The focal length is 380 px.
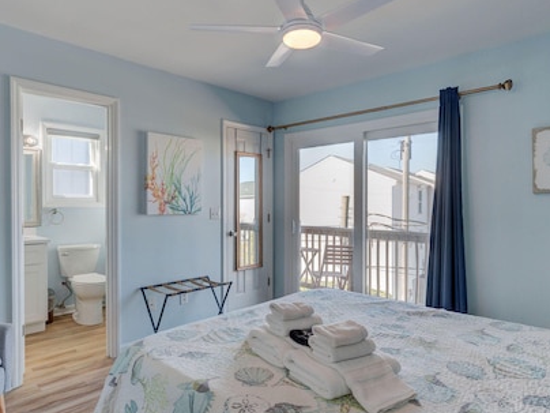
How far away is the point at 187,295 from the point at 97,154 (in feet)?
7.35

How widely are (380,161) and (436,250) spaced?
1.08 m

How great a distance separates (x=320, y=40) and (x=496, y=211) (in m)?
2.01

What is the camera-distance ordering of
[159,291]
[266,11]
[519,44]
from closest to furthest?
[266,11], [519,44], [159,291]

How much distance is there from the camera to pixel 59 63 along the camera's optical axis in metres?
2.94

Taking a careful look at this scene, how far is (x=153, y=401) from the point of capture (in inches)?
56.8

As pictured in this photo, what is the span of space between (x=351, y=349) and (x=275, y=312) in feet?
1.35

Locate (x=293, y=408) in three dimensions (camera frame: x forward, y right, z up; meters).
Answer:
(1.16, 0.06, -0.62)

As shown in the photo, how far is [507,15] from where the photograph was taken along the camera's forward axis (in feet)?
8.04

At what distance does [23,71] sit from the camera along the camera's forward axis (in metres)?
2.77

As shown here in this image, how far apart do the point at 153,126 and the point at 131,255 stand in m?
1.18

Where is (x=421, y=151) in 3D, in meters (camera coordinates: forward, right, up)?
(3.44, 1.34, 0.49)

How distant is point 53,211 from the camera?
4.45 metres

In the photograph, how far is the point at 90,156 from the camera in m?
4.74

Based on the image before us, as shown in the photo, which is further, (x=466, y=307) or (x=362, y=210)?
(x=362, y=210)

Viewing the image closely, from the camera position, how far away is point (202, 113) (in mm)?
3882

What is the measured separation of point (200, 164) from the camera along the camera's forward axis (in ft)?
12.5

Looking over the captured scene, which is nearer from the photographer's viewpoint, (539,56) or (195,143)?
(539,56)

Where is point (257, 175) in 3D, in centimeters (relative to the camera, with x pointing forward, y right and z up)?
(444, -19, 36)

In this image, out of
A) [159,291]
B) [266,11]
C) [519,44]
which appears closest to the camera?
[266,11]

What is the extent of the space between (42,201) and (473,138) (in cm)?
441

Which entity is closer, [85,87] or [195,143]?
[85,87]

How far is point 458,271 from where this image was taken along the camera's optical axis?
118 inches
